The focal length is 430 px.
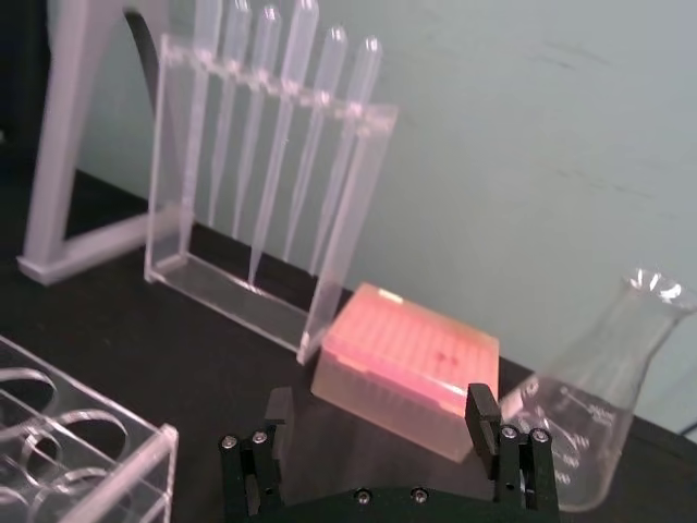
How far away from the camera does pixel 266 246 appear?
82.1cm

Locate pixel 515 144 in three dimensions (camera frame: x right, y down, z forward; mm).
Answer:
(235, -165, 599)

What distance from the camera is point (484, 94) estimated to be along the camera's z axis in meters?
0.587

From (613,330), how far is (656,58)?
1.440 feet

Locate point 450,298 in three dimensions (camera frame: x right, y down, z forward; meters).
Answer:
(0.175, 0.061, 0.731)

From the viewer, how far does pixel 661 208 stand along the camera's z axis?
0.571 m

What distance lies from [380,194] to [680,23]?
1.387ft

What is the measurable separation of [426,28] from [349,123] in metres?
0.405

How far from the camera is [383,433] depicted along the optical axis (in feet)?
0.953

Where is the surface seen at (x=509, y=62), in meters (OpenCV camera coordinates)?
(0.213, -0.263, 0.562)

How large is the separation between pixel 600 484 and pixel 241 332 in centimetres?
26.8

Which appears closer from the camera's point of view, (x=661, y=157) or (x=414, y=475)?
(x=414, y=475)

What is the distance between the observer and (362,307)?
1.050 ft

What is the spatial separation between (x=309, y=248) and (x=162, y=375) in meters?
0.515

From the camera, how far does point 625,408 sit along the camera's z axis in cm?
25.8

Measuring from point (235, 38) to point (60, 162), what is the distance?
0.149m

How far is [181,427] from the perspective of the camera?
0.834 feet

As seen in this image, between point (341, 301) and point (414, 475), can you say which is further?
point (341, 301)

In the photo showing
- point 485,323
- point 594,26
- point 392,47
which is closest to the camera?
point 594,26

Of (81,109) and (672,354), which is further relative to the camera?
(672,354)

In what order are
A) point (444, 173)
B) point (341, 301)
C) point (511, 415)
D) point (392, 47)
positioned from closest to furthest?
1. point (511, 415)
2. point (341, 301)
3. point (392, 47)
4. point (444, 173)

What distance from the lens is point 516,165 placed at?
1.997 feet

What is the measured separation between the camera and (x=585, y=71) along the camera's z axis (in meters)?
0.538
